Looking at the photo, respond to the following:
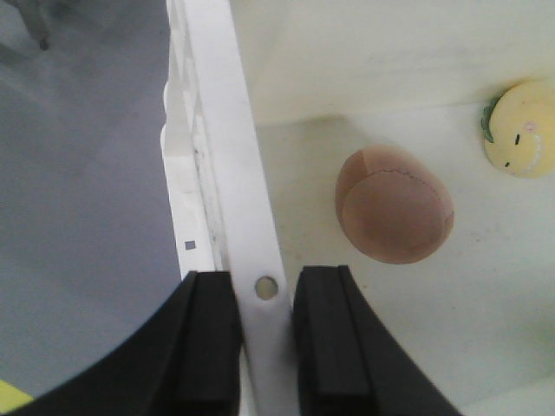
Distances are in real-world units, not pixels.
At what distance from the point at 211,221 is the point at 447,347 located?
290 mm

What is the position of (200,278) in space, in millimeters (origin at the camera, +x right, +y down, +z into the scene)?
(-16, 22, 105)

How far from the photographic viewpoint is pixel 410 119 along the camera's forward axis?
16.18 inches

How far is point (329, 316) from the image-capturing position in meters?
0.090

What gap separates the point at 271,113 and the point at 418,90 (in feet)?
0.427

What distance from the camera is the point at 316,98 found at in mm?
347

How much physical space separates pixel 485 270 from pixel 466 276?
0.020 metres

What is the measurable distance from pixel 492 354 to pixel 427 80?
0.768 feet

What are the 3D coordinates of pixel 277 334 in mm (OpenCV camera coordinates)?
(2, 35, 104)

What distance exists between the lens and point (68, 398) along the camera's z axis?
0.066 metres

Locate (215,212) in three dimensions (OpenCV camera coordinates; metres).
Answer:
(-0.015, 0.007, 0.127)

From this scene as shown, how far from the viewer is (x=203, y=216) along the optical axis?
0.387 m

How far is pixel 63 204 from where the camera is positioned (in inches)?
42.36

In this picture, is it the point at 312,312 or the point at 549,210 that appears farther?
the point at 549,210

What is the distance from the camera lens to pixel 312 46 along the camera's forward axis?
0.265 meters

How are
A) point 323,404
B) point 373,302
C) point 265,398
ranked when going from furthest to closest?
1. point 373,302
2. point 265,398
3. point 323,404

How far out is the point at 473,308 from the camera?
36.8 cm

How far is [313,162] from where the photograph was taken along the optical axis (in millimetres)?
377

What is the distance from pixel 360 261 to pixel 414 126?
0.148m

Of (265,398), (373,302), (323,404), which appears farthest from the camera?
(373,302)

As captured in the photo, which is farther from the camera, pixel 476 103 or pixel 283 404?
pixel 476 103

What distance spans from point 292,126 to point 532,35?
196mm

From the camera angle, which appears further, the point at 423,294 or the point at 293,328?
the point at 423,294
